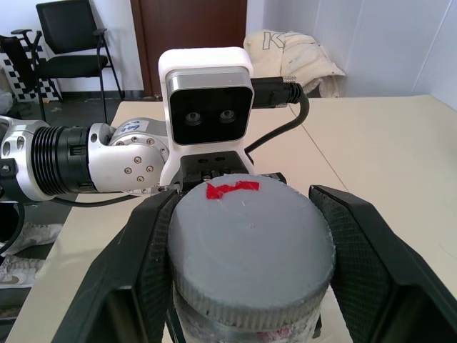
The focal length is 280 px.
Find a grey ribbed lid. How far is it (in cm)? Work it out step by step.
Location: (251, 253)
Opposite edges: (168, 243), (333, 262)
Apparent size = sqrt((333 - 168)^2 + (262 - 243)^2) = 166 px
Real size ≈ 4.4 cm
Distance from the camera = focal length * real size / apparent size = 280 * 4.4 / 166 = 7.4 cm
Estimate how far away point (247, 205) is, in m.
0.085
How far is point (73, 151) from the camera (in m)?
0.211
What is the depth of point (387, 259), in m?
0.061
